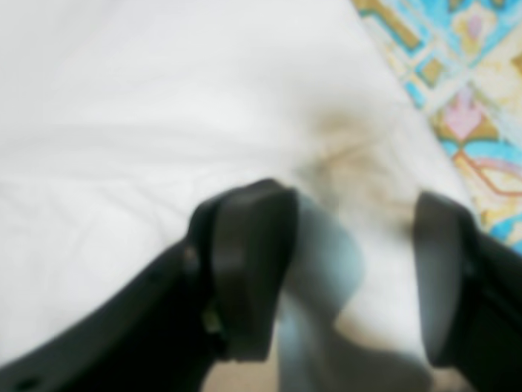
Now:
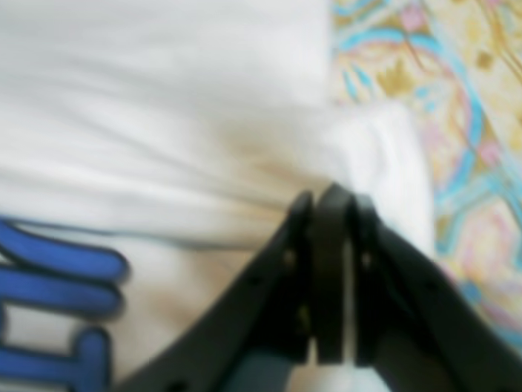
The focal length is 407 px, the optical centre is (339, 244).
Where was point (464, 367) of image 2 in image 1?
on the gripper
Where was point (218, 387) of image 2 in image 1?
on the gripper
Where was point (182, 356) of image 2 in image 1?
on the gripper
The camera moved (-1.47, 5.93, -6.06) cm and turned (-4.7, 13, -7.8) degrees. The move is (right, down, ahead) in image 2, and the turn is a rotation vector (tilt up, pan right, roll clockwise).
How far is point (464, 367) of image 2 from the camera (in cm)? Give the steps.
In image 1: it moves with the camera, so can't triangulate
Estimated depth: about 6.3 cm
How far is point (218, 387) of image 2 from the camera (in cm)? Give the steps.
In image 1: it moves with the camera, so can't triangulate
Estimated depth: about 5.9 cm
